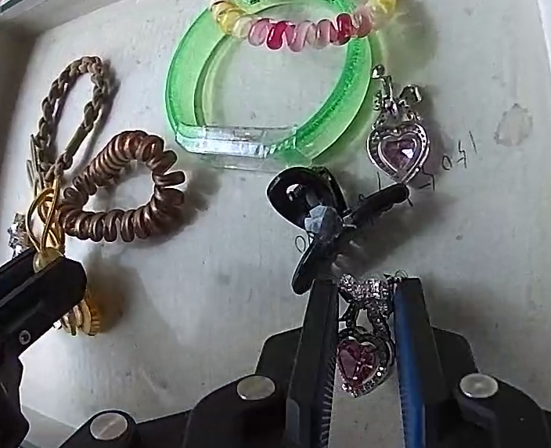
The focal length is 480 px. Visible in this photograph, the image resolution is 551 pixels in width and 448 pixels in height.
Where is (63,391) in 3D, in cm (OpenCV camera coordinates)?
(-9.8, 7.6, 19.4)

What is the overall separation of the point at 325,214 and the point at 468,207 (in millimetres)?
42

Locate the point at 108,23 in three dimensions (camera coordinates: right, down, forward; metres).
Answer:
(-0.088, -0.098, 0.219)

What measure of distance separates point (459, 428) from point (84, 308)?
152mm

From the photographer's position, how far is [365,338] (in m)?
0.124

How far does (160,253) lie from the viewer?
0.576 feet

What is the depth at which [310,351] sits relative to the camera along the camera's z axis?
0.090 meters

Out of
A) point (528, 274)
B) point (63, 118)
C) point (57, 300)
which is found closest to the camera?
point (528, 274)

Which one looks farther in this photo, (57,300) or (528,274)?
(57,300)

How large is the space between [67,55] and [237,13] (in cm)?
13.7

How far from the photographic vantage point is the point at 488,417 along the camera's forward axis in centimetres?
6.9

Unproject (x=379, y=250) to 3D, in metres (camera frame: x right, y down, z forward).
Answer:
(0.031, 0.008, 0.140)

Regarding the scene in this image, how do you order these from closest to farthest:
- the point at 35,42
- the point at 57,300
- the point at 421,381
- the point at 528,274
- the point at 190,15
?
1. the point at 421,381
2. the point at 528,274
3. the point at 57,300
4. the point at 190,15
5. the point at 35,42

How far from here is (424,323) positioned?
9.7 cm

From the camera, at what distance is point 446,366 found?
0.279ft

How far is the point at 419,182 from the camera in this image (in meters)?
0.137

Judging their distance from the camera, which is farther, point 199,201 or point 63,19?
point 63,19

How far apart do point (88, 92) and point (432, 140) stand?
161mm

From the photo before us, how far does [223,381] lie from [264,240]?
0.050 metres

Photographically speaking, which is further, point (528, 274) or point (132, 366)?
point (132, 366)

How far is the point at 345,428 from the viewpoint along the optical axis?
137mm

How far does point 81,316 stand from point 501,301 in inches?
6.04

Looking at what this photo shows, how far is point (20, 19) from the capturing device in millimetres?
234
